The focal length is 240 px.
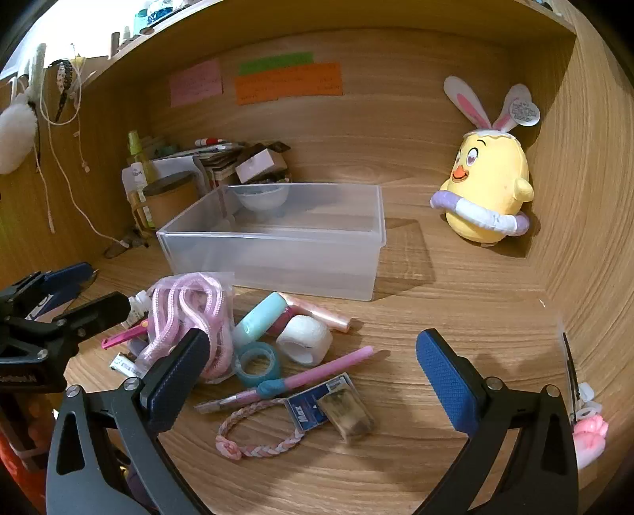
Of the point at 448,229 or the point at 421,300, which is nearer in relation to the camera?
the point at 421,300

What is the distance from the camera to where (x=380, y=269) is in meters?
0.29

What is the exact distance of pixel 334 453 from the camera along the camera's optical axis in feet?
0.42

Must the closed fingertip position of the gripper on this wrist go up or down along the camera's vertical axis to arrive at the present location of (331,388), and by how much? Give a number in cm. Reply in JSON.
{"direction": "down", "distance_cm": 5.3}

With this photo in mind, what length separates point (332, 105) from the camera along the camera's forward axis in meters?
0.37

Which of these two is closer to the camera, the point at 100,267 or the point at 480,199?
the point at 480,199

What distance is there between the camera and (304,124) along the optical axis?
0.40m

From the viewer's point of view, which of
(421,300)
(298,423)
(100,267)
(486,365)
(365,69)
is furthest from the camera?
(100,267)

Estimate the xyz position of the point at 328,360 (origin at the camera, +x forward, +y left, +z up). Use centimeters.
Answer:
(19.5, -1.4, -8.2)

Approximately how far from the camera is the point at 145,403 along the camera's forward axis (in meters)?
0.06

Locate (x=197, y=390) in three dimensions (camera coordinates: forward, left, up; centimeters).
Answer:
(17.2, 9.7, -10.8)

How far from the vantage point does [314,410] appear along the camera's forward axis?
0.15 metres

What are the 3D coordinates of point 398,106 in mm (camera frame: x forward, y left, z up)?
(339, -148, 269)

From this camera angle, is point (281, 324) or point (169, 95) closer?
point (281, 324)

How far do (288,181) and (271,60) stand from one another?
0.25 m

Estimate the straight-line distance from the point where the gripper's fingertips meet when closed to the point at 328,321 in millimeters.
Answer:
92

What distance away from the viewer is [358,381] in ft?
0.58

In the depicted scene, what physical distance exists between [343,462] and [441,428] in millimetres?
75

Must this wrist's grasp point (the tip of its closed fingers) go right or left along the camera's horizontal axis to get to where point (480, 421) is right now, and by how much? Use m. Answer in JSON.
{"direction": "right", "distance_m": 0.049}

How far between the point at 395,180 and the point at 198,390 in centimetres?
43.9

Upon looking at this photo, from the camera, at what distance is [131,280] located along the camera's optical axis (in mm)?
307

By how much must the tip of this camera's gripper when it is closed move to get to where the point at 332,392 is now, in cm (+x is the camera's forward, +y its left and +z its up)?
(1.9, -1.3, -5.0)

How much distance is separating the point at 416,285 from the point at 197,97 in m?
0.54

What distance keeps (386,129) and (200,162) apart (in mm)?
322

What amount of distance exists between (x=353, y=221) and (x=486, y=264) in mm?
208

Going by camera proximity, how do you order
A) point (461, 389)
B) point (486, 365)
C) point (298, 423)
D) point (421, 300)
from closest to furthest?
point (461, 389) < point (298, 423) < point (486, 365) < point (421, 300)

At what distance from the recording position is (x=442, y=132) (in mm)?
342
